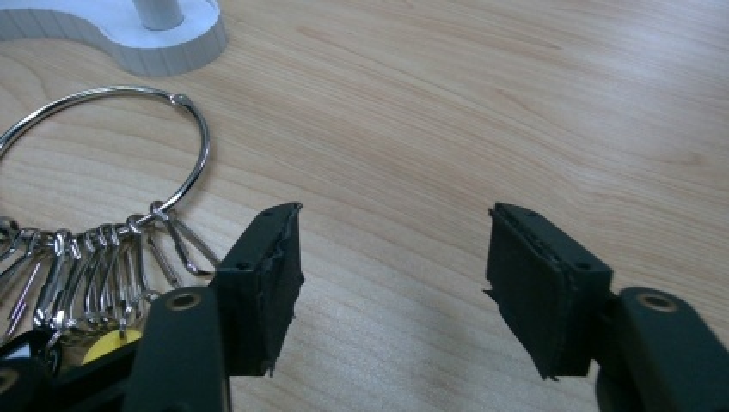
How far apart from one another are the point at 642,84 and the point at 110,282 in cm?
26.5

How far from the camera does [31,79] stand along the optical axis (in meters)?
0.179

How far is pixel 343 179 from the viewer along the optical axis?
0.511ft

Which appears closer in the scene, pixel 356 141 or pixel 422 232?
pixel 422 232

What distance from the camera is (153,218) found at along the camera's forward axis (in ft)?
0.452

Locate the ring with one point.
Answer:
(129, 146)

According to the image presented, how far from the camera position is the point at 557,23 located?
9.15 inches

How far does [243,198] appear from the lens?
14.8 centimetres

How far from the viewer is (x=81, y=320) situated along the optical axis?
116 mm

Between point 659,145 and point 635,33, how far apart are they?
0.100m

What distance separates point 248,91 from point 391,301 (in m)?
0.123

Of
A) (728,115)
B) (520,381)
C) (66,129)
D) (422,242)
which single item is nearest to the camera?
(520,381)

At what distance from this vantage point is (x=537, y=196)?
0.510 feet

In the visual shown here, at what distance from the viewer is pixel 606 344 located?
67 millimetres

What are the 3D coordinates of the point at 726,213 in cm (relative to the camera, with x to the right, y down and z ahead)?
(15.2, 0.3, 15.6)

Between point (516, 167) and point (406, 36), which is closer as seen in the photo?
point (516, 167)

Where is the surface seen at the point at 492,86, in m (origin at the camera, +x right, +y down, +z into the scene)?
(0.067, -0.062, 0.194)

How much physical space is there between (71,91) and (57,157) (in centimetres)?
4.2
